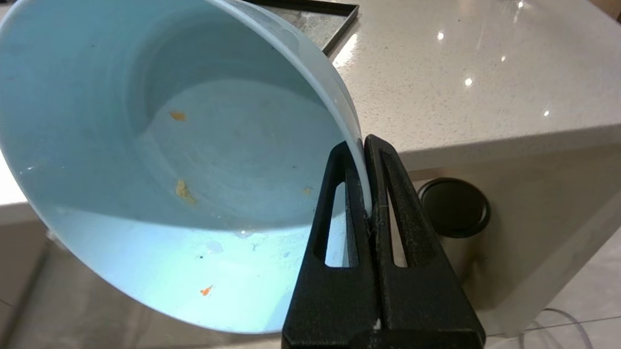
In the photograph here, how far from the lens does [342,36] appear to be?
0.622 metres

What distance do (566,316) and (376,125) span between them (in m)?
1.028

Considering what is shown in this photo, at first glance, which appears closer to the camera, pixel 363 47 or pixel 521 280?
pixel 363 47

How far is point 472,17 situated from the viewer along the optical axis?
629mm

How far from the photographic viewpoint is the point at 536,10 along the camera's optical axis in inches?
24.58

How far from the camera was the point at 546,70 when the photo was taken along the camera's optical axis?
1.681 ft

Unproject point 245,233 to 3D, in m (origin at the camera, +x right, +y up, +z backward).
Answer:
(-0.038, -0.034, -0.222)

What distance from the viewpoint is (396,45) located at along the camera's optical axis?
59.0cm

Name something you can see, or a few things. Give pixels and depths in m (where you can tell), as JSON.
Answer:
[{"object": "dish", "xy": [162, 145]}, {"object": "black-topped steel bin", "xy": [455, 206], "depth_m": 1.008}]

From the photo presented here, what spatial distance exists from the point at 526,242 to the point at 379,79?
2.019 ft

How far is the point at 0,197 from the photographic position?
45.4 cm

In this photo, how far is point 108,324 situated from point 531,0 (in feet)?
4.720

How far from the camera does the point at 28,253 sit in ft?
4.167

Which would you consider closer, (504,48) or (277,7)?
(504,48)

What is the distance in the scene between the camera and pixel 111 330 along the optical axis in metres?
1.216

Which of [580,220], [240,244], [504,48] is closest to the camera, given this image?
[240,244]

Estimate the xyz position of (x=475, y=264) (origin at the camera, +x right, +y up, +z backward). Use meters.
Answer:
(0.540, -0.296, -1.197)

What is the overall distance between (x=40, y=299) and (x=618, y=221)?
1.644m
